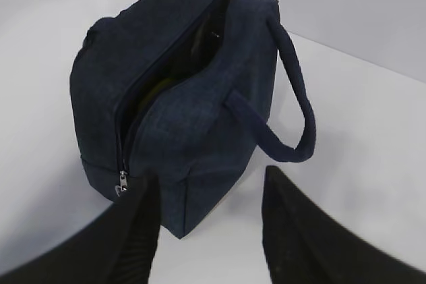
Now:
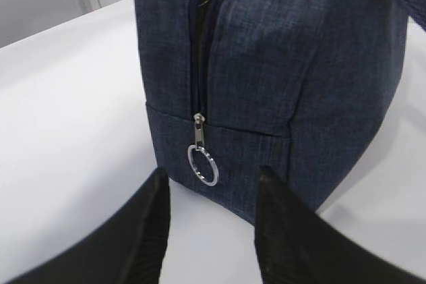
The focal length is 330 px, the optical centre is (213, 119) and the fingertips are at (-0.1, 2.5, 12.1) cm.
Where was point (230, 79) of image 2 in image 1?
[146, 159]
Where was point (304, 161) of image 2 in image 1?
[195, 195]
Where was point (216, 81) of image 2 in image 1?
[135, 161]
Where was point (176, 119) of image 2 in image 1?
[106, 171]
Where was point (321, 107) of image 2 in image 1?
[204, 172]
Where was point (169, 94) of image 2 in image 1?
[100, 157]
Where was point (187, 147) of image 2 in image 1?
[114, 186]
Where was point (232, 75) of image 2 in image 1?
[146, 160]
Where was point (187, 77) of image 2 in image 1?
[114, 151]
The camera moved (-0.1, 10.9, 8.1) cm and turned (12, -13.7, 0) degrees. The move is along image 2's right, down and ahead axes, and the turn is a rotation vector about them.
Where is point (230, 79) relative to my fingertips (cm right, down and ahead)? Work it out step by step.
In image 1: (146, 159)
Lens distortion: small
Corrected for the turn = (146, 159) rotated by (-12, 13.7, 0) degrees = (225, 231)
Shift in y = 231 − 79 = 152 px
Pixels from centre = 231 − 119 = 112 px
Depth = (focal length × move down − pixels from centre × move ahead) ÷ shift = (330 × 10.9 − 112 × 8.1) ÷ 152 = (3597 − 907.2) ÷ 152 = 2689.8 ÷ 152 = 17.7 cm
Right of the camera = (x − centre x) × depth ÷ focal length = (230 − 213) × 17.7 ÷ 330 = 0.9 cm
Down from the camera = (y − centre y) × depth ÷ focal length = (79 − 119) × 17.7 ÷ 330 = -2.1 cm
Offset = (right, down, depth) − fingertips = (0.9, -2.1, 17.7) − (-0.1, 2.5, 12.1) = (1.0, -4.6, 5.6) cm
Between the fingers? no
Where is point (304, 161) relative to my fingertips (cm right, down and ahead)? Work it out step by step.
In image 1: (195, 195)
Lens distortion: small
Corrected for the turn = (195, 195) rotated by (-12, 13.7, 0) degrees = (277, 275)
Shift in y = 275 − 161 = 114 px
Pixels from centre = 275 − 119 = 156 px
Depth = (focal length × move down − pixels from centre × move ahead) ÷ shift = (330 × 10.9 − 156 × 8.1) ÷ 114 = (3597 − 1263.6) ÷ 114 = 2333.4 ÷ 114 = 20.5 cm
Right of the camera = (x − centre x) × depth ÷ focal length = (304 − 213) × 20.5 ÷ 330 = 5.7 cm
Down from the camera = (y − centre y) × depth ÷ focal length = (161 − 119) × 20.5 ÷ 330 = 2.6 cm
Offset = (right, down, depth) − fingertips = (5.7, 2.6, 20.5) − (-0.1, 2.5, 12.1) = (5.8, 0.1, 8.4) cm
Between the fingers? no
